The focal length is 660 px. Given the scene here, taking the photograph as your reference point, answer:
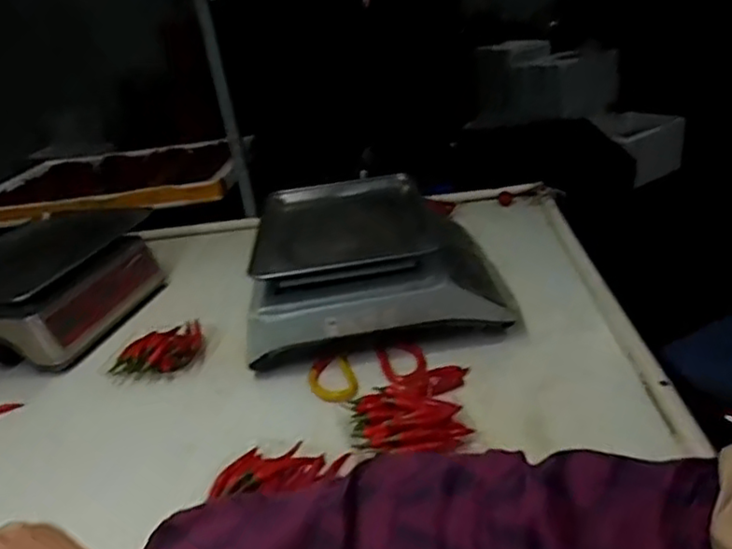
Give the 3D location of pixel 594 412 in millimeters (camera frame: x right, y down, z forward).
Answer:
(249, 150, 725)

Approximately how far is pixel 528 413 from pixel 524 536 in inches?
19.36

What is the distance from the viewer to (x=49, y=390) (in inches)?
34.57

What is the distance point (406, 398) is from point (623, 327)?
29.7cm

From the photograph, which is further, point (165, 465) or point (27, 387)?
point (27, 387)

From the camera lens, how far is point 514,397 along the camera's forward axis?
751mm

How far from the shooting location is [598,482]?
264 millimetres

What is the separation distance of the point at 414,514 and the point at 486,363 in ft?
1.780

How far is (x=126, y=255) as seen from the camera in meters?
1.167

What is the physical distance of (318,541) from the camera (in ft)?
0.886

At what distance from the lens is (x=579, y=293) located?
2.899ft

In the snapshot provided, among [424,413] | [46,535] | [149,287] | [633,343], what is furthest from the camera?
[149,287]

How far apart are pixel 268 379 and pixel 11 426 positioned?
0.329 metres

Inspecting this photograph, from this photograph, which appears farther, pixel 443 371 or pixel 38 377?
pixel 38 377

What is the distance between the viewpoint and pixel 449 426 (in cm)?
67.9

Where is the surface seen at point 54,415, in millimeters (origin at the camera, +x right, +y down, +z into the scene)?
(-395, 179, 841)

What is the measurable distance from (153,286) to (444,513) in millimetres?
1007

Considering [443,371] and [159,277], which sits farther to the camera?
[159,277]

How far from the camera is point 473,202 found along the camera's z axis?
132.6cm

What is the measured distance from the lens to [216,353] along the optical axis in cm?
91.5

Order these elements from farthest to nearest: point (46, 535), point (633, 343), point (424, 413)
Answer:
point (633, 343) > point (424, 413) > point (46, 535)

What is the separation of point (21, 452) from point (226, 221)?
72.4cm

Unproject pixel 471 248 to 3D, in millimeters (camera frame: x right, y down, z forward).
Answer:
(163, -40, 1031)
